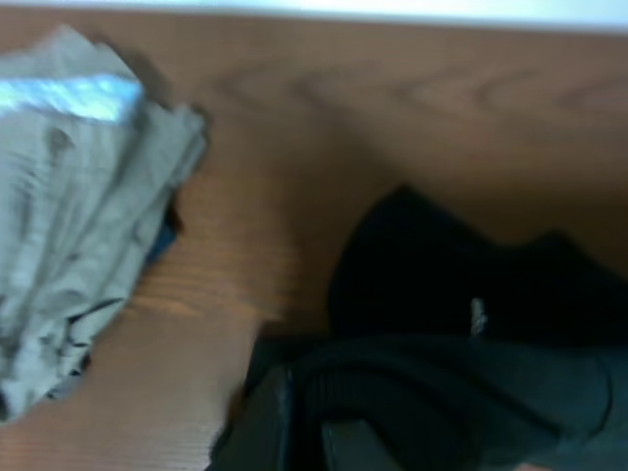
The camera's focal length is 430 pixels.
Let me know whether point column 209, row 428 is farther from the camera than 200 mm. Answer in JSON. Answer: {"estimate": true}
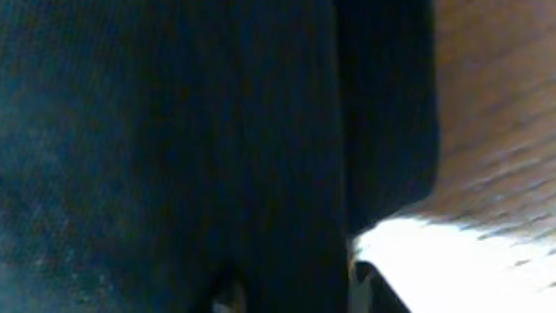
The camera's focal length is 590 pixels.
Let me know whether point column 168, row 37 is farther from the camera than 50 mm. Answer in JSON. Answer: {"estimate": true}
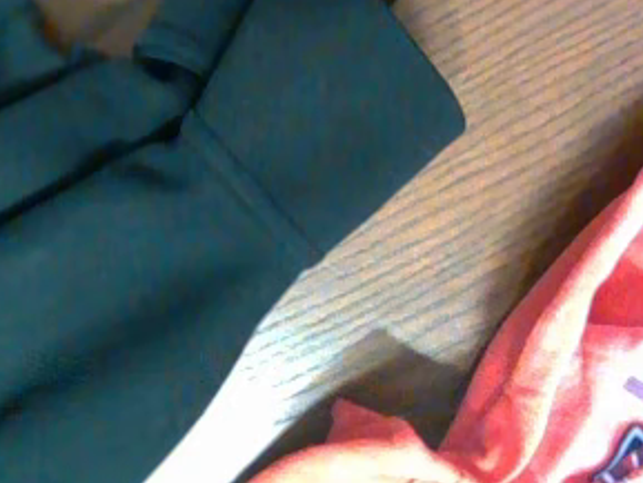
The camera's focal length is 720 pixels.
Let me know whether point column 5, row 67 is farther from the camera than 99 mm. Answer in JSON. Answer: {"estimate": true}
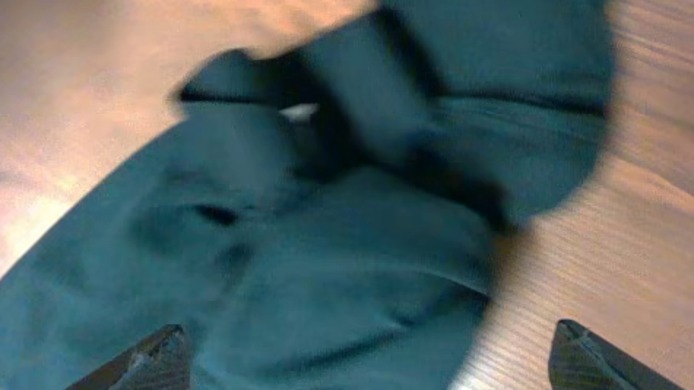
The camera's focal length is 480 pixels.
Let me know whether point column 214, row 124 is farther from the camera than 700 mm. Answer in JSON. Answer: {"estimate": false}
